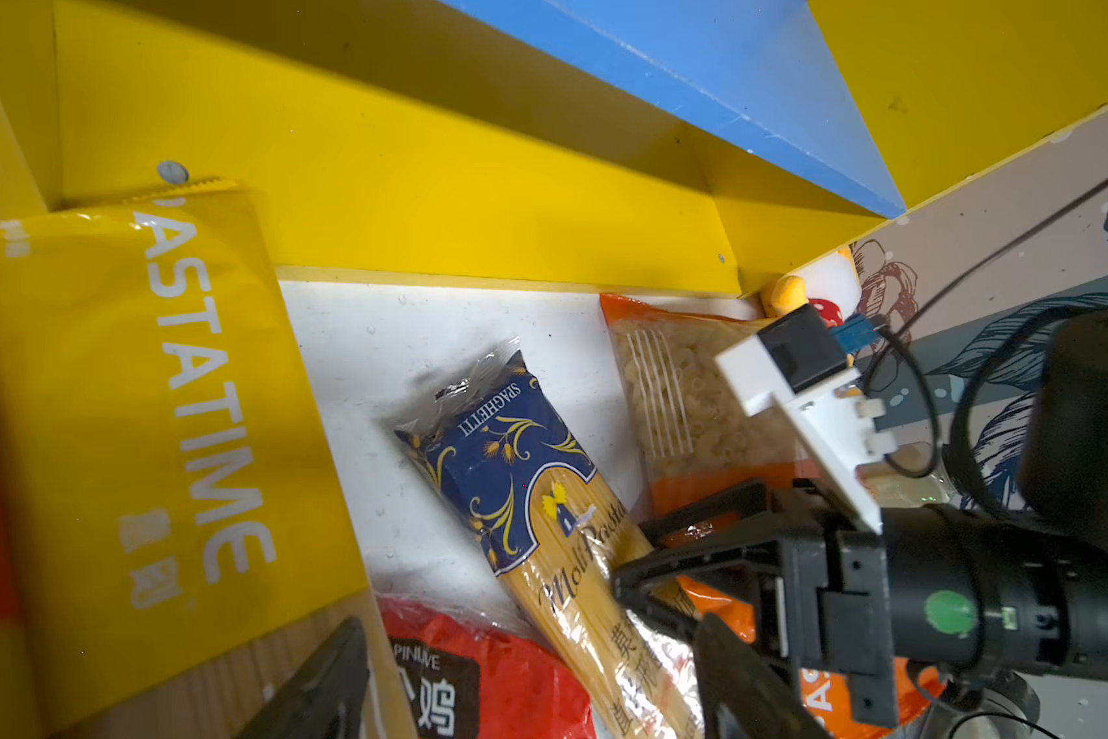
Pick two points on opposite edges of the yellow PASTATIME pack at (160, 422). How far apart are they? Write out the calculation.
Actual size ≈ 13.1 cm
Edges: (117, 205), (207, 659)
Size in the image = sqrt((207 - 117)^2 + (659 - 205)^2) = 463 px
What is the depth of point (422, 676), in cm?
14.6
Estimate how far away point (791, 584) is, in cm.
16.2
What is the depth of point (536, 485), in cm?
20.2
